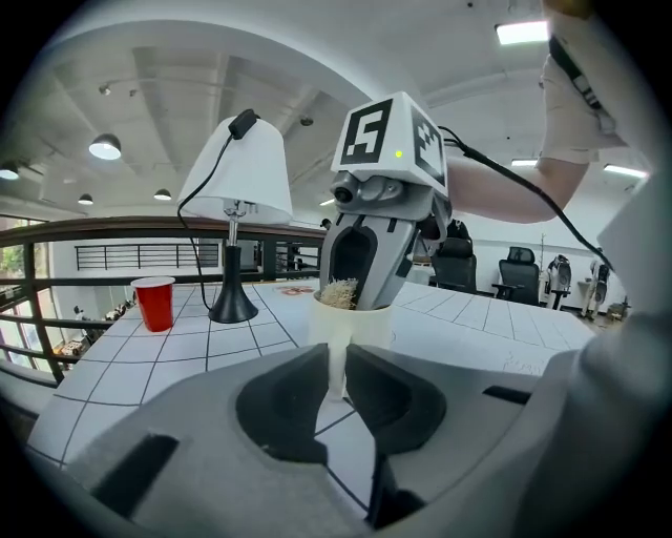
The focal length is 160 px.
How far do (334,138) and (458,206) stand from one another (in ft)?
14.40

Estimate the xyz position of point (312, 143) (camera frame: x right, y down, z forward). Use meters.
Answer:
(-0.621, -3.217, 3.475)

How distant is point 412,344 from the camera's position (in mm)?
228

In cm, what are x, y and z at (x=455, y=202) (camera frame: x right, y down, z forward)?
(13.2, -7.3, 14.5)

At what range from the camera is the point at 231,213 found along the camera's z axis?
0.26 m

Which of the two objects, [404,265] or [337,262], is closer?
[404,265]

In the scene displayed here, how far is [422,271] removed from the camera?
1.60 m

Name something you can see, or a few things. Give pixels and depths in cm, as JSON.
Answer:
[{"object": "scrubber", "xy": [338, 293], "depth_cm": 13.0}]

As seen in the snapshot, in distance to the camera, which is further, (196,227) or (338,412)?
(196,227)

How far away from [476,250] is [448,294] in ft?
14.87

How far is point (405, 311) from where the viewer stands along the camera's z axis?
376mm

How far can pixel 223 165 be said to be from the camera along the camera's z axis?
0.547 ft

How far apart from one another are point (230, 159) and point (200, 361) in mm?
267

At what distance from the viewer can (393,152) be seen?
3.44 inches

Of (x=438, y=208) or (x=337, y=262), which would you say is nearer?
(x=438, y=208)

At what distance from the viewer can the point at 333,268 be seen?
165 mm

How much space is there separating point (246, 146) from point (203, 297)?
270mm

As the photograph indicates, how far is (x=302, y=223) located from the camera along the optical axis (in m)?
6.36
